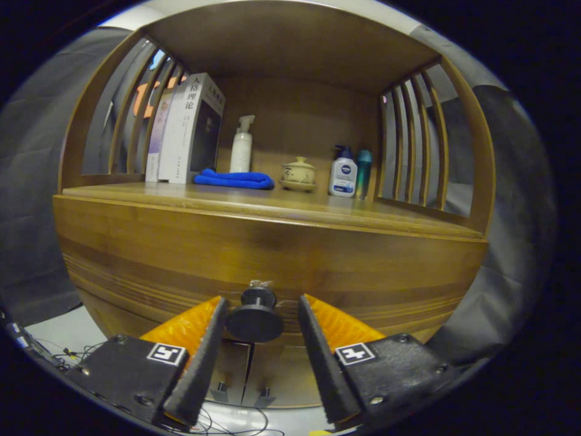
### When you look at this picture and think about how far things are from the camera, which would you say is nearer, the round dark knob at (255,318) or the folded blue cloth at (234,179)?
The round dark knob is nearer.

